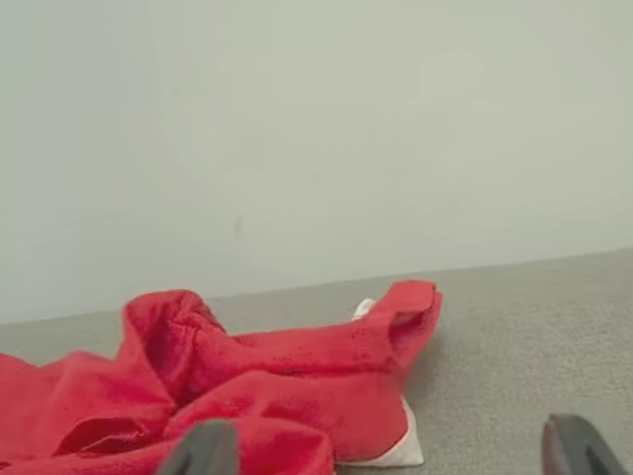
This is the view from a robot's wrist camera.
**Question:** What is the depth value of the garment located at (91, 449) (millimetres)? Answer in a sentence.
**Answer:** The z-distance from the camera to the garment located at (91, 449) is 279 mm.

